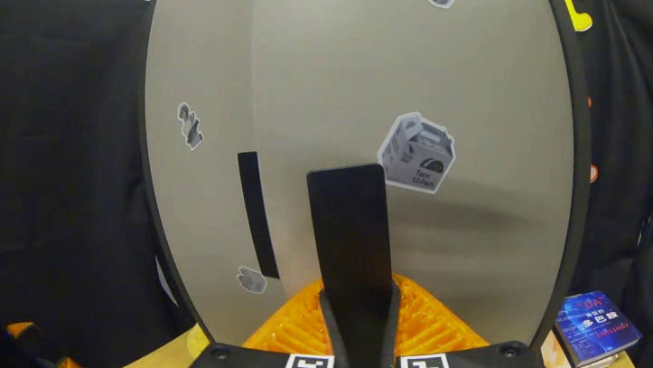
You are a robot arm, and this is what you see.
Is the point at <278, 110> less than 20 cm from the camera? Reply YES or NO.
YES
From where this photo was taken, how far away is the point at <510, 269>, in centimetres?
approximately 13.6 cm
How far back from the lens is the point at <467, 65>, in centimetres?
approximately 12.2 cm
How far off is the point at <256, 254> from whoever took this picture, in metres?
approximately 0.177 m
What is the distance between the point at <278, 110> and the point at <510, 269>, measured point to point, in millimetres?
approximately 166 mm
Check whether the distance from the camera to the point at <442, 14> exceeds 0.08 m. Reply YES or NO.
YES
